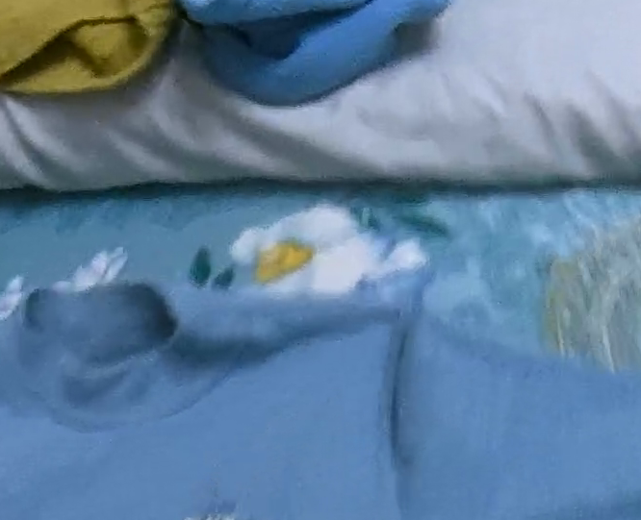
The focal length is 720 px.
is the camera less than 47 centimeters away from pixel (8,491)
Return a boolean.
true
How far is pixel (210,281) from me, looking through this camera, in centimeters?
37 centimeters
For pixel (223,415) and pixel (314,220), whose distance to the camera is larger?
pixel (314,220)
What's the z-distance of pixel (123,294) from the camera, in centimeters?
34 centimeters
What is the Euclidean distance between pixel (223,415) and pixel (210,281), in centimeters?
8 centimeters
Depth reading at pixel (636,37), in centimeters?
38 centimeters
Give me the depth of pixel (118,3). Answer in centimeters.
37 centimeters
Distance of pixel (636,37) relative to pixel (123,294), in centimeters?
31 centimeters
